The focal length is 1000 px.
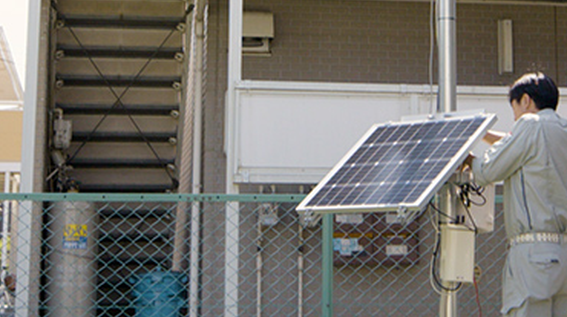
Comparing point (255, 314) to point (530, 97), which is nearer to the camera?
point (530, 97)

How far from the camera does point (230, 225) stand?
25.1 feet

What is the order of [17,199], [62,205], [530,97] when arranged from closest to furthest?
1. [530,97]
2. [17,199]
3. [62,205]

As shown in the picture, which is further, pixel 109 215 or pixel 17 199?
pixel 109 215

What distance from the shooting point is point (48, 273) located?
895 cm

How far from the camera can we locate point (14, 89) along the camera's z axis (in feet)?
74.5

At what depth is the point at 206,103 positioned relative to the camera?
409 inches

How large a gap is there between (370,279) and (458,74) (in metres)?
2.48

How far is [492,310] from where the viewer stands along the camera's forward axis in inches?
390

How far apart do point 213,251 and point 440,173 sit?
18.6 ft

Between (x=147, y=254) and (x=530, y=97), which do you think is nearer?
(x=530, y=97)

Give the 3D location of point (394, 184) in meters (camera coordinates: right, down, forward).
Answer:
(0.52, 0.12, 4.67)

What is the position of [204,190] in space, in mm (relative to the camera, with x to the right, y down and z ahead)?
(-806, 331, 10222)

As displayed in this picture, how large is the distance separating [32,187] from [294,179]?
90.5 inches

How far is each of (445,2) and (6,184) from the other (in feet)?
77.7

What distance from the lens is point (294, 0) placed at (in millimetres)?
10695

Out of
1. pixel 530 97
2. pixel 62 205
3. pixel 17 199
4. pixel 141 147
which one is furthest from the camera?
pixel 141 147

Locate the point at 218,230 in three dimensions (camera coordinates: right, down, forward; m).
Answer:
(-0.65, 0.72, 10.00)

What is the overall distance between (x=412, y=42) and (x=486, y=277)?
2669 mm

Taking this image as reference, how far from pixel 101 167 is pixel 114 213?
36.6 inches

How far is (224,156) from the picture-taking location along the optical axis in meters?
10.3

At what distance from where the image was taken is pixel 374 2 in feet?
35.4

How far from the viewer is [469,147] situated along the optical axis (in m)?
4.59
